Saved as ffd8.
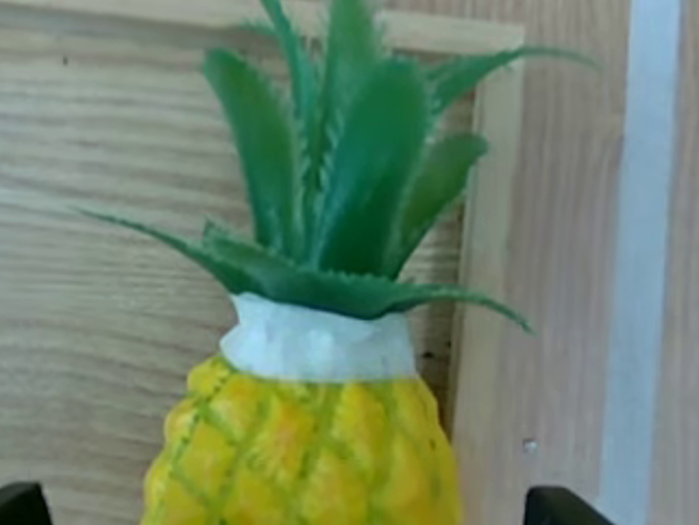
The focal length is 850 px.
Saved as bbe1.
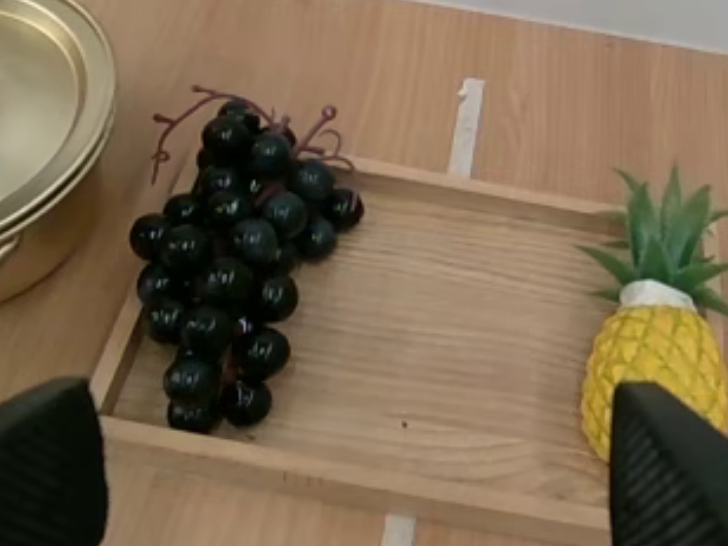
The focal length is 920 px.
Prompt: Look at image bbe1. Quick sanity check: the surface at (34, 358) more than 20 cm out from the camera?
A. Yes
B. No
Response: A. Yes

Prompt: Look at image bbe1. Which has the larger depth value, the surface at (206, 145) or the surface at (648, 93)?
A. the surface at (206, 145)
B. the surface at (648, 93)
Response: B. the surface at (648, 93)

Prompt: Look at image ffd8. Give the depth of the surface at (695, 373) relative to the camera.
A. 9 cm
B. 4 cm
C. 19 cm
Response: C. 19 cm

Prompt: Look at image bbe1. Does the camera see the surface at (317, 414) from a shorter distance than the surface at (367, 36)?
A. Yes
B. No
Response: A. Yes

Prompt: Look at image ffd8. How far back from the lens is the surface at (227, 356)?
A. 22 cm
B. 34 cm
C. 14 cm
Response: C. 14 cm

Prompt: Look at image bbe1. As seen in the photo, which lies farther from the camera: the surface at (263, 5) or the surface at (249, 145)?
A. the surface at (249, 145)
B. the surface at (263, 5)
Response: B. the surface at (263, 5)

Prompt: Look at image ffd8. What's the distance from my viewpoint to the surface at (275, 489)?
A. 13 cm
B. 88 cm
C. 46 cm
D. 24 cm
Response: A. 13 cm

